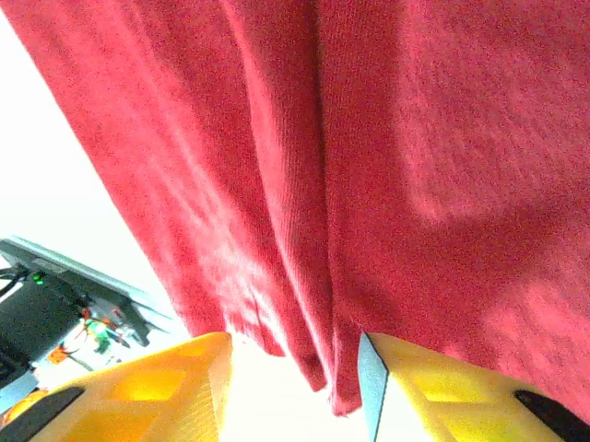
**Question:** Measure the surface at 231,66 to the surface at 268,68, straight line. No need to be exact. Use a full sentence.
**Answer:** The segment joining the surface at 231,66 and the surface at 268,68 has a length of 2 centimeters.

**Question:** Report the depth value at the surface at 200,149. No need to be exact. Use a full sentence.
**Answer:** The z-distance from the camera to the surface at 200,149 is 13 centimeters.

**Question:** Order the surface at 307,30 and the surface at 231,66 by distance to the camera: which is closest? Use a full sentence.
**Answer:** Of the two, the surface at 307,30 and the surface at 231,66, the one nearest the camera is the surface at 307,30.

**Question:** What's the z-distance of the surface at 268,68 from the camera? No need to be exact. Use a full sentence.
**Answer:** The depth of the surface at 268,68 is 9 centimeters.

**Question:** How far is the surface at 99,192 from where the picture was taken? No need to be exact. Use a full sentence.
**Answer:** The distance from the camera to the surface at 99,192 is 19 centimeters.

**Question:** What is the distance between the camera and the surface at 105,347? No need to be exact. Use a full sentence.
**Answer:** The estimated depth of the surface at 105,347 from the camera is 38 centimeters.

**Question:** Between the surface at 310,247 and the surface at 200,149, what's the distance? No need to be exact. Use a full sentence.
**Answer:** The straight-line distance between the surface at 310,247 and the surface at 200,149 is 5 centimeters.

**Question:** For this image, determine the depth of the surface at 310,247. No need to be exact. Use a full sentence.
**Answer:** The surface at 310,247 appears at a camera distance of 13 centimeters.

